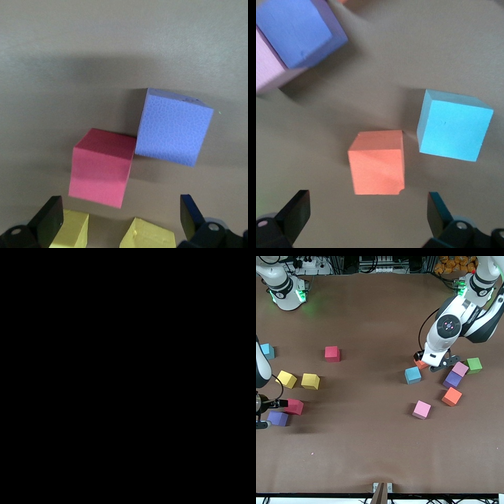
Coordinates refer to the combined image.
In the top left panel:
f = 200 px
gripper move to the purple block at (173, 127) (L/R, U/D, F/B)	5 centimetres right, 6 centimetres up, 2 centimetres forward
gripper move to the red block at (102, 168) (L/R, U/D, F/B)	2 centimetres left, 1 centimetre up, 4 centimetres forward
